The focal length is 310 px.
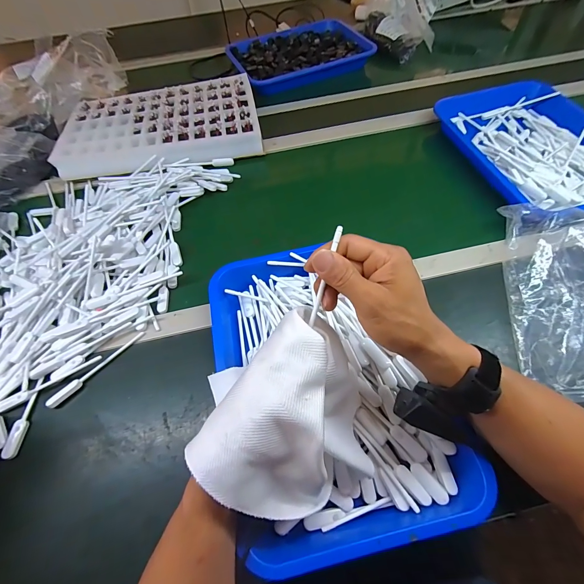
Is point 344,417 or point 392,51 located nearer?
point 344,417

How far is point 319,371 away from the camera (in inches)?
10.53

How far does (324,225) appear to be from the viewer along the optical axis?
63.3cm

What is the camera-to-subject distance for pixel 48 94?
68.4 cm

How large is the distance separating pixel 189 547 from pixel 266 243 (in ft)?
1.624

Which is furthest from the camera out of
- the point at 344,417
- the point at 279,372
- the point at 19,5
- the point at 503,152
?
the point at 19,5

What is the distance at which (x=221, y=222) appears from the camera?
61.7 cm

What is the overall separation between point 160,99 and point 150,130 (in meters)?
0.130

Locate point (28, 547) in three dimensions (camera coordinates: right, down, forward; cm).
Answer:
(-30.0, 29.2, 35.0)

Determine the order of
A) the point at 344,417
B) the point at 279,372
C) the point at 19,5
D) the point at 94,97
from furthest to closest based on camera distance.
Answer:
the point at 19,5 > the point at 94,97 > the point at 344,417 > the point at 279,372

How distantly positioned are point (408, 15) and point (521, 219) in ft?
2.726

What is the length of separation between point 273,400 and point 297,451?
51 millimetres

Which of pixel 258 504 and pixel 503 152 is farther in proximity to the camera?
pixel 503 152

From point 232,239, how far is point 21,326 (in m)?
0.365

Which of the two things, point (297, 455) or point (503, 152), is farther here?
point (503, 152)

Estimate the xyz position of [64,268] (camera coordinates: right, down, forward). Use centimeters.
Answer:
(-35.3, -3.6, 47.6)

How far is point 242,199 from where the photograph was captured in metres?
0.631

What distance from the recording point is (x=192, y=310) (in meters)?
0.487

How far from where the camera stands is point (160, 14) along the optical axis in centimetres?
154.6

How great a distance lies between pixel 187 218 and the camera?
591mm

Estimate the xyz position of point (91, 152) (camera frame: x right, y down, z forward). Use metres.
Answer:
(-0.410, -0.285, 0.627)

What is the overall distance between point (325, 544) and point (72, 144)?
0.809 m

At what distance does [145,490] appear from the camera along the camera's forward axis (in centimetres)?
36.1
